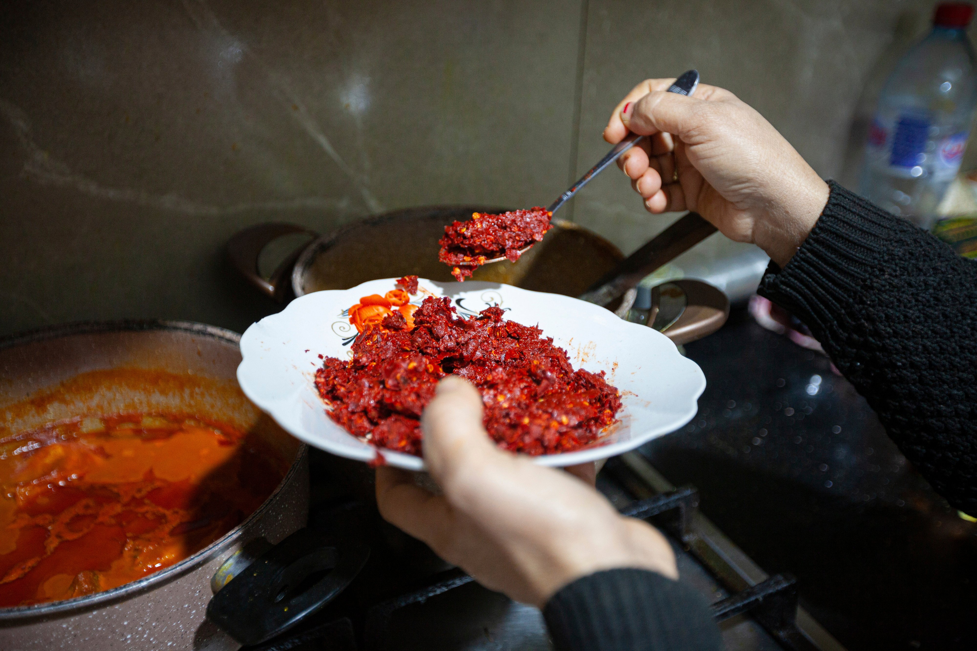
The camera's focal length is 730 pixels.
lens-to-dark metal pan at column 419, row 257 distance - 573 mm
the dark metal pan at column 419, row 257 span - 366 mm
